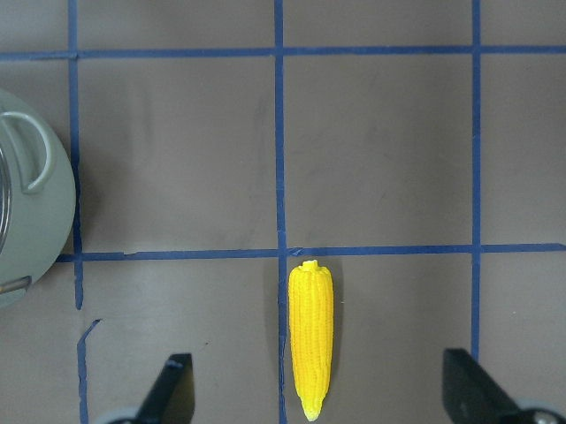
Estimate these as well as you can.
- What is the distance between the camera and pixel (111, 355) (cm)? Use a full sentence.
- In camera coordinates, pixel (111, 355) has a depth of 49.8 cm.
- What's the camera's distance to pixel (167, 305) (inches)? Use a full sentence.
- The z-distance from the camera to pixel (167, 305) is 19.5 in.
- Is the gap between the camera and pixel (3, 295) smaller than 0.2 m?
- No.
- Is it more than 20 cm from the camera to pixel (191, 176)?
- Yes.
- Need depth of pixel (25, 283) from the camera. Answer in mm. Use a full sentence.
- From the lens, pixel (25, 283) is about 416 mm away.
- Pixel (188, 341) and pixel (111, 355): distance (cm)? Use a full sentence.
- The estimated distance from pixel (111, 355) to pixel (188, 341) is 9.5 cm.
